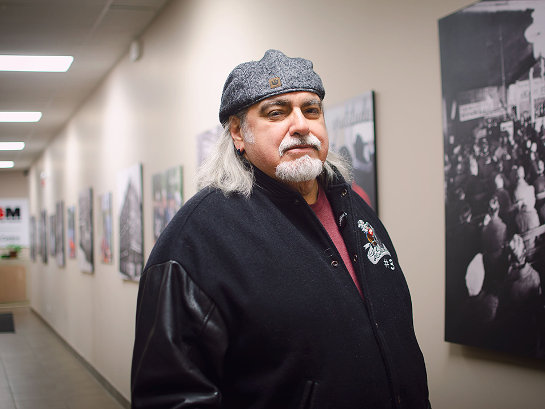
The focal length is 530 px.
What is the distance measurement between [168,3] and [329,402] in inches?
153

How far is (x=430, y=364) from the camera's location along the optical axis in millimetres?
1956

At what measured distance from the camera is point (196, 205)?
4.22 ft

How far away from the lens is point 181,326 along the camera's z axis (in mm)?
1141

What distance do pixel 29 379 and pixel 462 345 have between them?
593 cm

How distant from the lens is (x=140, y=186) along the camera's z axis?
16.1ft

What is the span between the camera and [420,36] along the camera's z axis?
1.95 metres

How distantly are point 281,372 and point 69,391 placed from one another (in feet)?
17.9

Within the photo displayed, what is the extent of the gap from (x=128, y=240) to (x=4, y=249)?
12345mm

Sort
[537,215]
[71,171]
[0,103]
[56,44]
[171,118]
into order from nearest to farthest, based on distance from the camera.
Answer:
[537,215] < [171,118] < [56,44] < [0,103] < [71,171]

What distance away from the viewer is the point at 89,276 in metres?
7.02

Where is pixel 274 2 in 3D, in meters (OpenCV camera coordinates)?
(0.01, -1.10, 2.90)

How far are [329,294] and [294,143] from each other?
38cm

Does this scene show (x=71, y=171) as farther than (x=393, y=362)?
Yes

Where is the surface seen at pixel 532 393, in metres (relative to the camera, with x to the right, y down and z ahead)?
(0.78, 0.57, 1.58)

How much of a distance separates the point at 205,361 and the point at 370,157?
1256mm

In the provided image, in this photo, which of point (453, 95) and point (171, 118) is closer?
point (453, 95)

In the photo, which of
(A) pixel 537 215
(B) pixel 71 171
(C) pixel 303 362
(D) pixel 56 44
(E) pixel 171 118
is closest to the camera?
(C) pixel 303 362

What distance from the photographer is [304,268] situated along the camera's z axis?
1225mm

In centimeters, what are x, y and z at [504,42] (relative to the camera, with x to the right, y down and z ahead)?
(70, -49, 160)

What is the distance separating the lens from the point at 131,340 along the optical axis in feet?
16.1

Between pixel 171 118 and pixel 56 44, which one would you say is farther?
pixel 56 44

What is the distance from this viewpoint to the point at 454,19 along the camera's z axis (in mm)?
1773
